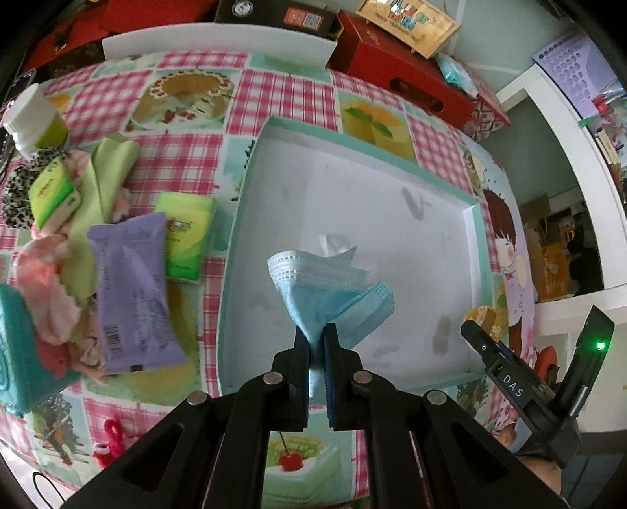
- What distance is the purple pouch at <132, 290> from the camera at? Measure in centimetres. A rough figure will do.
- 12 centimeters
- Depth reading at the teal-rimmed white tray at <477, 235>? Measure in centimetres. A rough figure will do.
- 27 centimeters
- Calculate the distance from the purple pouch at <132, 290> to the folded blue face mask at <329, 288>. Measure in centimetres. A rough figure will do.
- 12 centimeters
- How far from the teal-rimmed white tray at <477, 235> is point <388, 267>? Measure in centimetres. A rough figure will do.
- 16 centimeters
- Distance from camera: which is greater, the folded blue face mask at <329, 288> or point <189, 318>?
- Point <189, 318>
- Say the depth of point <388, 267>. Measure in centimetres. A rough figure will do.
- 22 centimeters
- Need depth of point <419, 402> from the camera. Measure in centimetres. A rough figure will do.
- 6 centimeters
